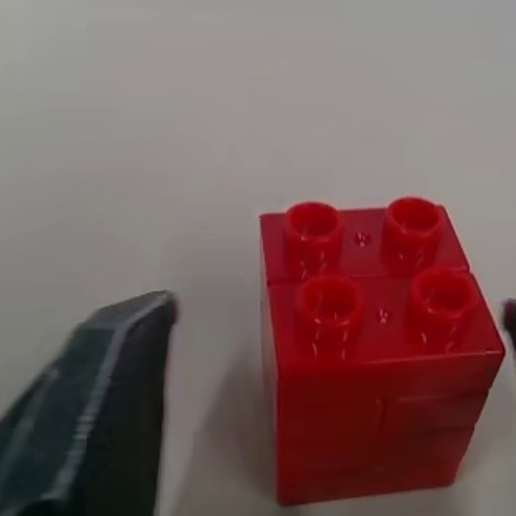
From where the picture was taken, the red cube is about three inches away.
End to end, the red cube spans about two inches.
